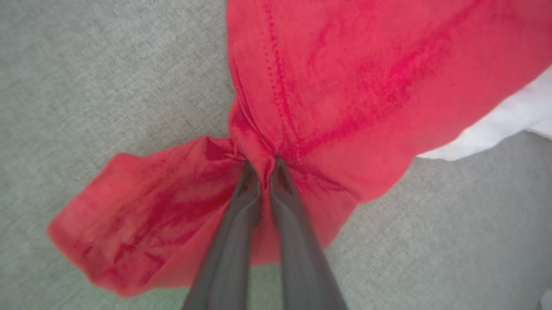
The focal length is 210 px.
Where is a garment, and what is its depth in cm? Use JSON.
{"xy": [367, 76], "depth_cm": 10.3}
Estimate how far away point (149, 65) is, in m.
0.099
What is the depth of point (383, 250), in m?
0.113
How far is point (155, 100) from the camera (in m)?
0.098
